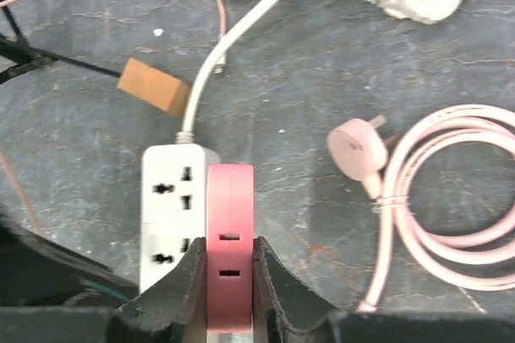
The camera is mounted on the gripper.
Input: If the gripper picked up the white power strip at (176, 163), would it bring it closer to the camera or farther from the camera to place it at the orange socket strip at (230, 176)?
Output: closer
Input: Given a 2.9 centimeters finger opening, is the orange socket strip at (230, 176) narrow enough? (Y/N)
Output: Y
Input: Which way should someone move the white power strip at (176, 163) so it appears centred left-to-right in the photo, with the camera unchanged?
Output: right
